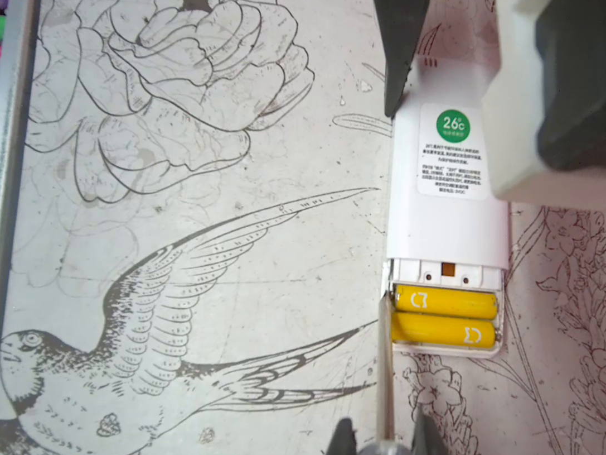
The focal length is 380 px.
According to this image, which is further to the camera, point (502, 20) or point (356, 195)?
point (356, 195)

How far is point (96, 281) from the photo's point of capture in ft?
0.595

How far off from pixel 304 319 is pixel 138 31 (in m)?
0.156

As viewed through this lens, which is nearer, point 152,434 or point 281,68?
point 152,434

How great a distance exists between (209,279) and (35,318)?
6.9 cm

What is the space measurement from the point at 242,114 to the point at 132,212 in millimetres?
64

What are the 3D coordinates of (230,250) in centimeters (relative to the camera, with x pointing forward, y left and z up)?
(17.8, 3.0, -1.0)

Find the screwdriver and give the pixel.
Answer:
(385, 392)

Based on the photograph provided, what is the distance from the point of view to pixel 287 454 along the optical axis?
157 mm

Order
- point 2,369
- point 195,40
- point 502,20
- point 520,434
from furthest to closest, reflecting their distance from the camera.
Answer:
1. point 195,40
2. point 2,369
3. point 520,434
4. point 502,20

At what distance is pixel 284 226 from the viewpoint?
6.99 inches

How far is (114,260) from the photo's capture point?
7.18 inches

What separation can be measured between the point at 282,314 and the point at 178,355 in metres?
0.044

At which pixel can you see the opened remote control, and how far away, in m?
[441, 230], 0.150 m

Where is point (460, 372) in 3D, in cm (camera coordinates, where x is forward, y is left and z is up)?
(15.5, -6.9, -6.0)

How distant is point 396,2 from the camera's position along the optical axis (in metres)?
0.116

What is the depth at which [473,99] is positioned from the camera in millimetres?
162

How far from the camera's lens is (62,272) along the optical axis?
0.184 m

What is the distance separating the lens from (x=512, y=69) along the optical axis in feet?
0.224
